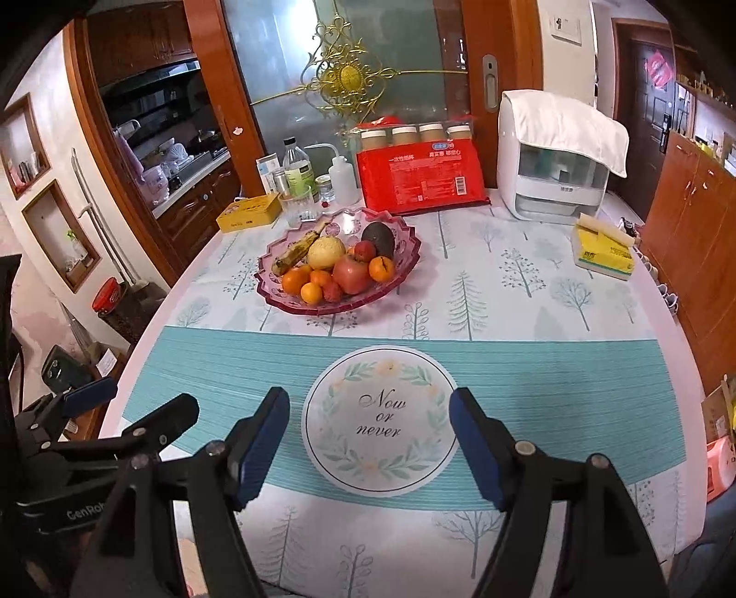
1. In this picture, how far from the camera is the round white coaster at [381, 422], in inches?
12.8 inches
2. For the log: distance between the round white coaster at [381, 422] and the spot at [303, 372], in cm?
13.5 centimetres
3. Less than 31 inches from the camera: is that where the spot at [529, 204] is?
yes
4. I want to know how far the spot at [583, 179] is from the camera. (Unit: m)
0.422 metres
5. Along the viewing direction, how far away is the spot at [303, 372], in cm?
38.8 centimetres
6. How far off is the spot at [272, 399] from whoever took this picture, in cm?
11.1 centimetres
